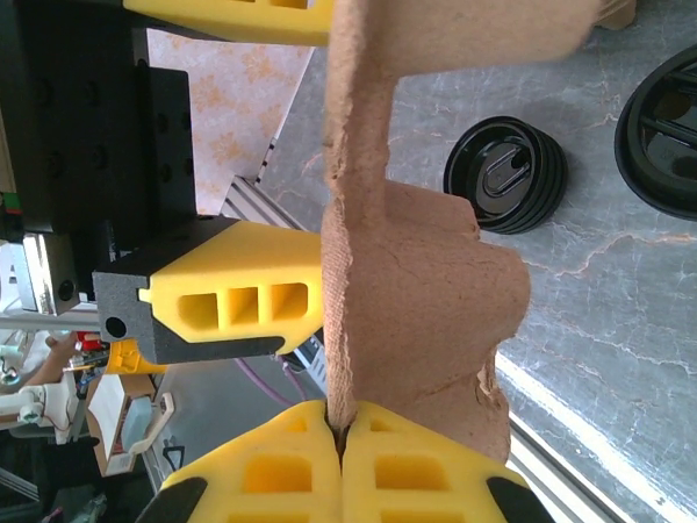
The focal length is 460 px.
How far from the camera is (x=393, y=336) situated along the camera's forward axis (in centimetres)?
9.6

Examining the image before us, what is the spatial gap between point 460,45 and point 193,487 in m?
0.081

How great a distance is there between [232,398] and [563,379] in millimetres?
507

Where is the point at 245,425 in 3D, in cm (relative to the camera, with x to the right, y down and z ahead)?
(-15.1, 24.1, 66.6)

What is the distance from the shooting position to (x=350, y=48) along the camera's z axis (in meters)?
0.070

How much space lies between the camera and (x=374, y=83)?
0.076 m

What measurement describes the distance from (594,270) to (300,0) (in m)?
0.322

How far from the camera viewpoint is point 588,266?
13.73 inches

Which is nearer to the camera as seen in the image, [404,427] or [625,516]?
[404,427]

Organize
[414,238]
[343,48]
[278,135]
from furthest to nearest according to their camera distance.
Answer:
[278,135] → [414,238] → [343,48]

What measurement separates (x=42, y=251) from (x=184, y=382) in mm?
786

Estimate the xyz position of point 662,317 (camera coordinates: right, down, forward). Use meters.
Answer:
(0.215, 0.038, 0.310)

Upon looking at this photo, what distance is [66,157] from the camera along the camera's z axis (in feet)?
0.349

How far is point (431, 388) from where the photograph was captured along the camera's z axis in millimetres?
112

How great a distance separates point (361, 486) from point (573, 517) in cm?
35.5

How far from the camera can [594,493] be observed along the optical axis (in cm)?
32.7

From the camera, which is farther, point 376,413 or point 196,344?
point 196,344

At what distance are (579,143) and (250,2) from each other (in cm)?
34.2

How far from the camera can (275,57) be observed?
2.350 feet

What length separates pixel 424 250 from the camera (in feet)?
0.327

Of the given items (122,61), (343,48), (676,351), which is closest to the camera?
(343,48)

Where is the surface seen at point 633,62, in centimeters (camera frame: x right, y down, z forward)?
(21.8, -15.2, 34.3)

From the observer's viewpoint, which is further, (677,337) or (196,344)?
(677,337)
